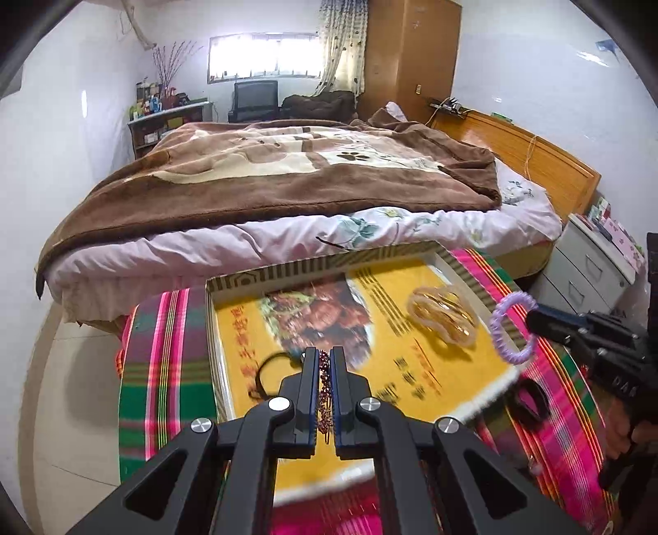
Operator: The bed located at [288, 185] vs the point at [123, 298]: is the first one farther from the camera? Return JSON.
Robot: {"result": true}
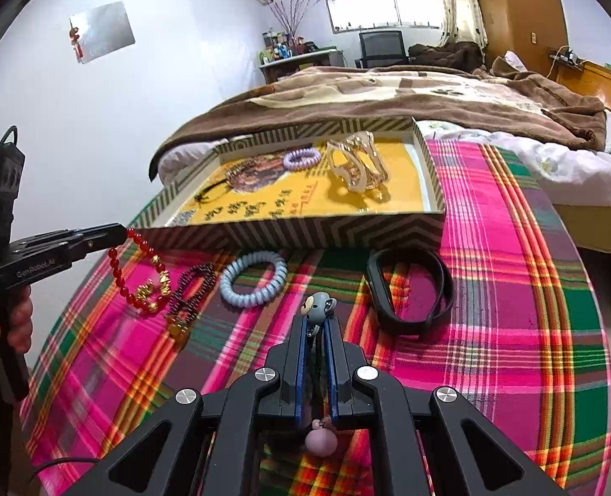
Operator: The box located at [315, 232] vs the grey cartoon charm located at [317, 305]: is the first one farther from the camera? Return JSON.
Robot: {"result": true}
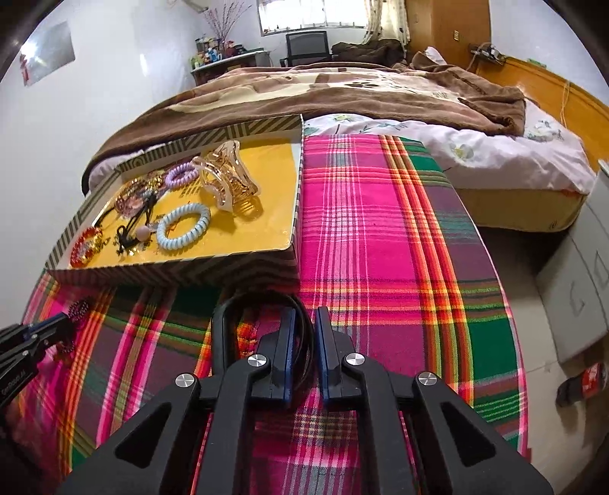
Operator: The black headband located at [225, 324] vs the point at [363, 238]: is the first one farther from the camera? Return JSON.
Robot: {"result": false}
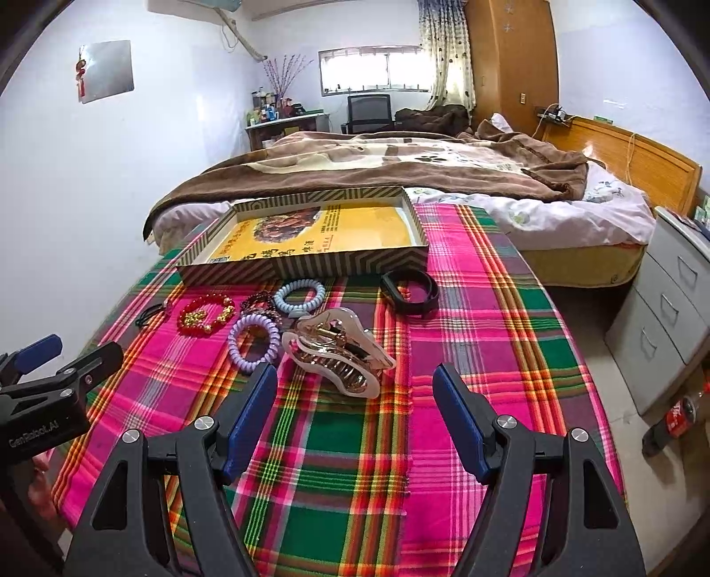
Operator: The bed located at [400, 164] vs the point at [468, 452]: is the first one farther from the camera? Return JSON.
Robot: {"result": true}
